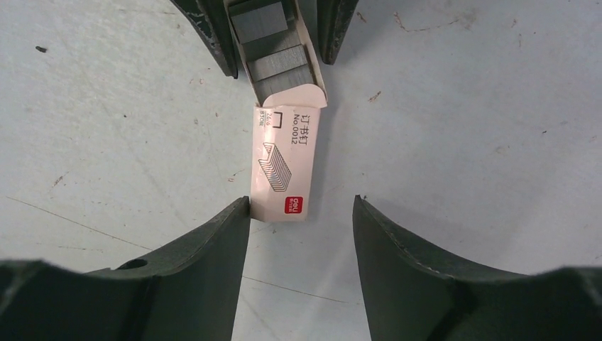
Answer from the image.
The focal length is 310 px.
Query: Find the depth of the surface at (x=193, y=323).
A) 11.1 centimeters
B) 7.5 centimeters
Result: B
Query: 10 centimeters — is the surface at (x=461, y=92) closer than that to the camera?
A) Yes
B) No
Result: B
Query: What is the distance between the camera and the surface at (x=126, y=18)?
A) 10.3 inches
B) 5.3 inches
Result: B
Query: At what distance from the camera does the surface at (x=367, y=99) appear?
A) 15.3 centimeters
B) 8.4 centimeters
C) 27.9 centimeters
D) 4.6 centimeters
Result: A
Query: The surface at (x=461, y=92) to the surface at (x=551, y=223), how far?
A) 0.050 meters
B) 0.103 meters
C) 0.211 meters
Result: B
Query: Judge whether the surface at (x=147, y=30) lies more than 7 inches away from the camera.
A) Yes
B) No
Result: B
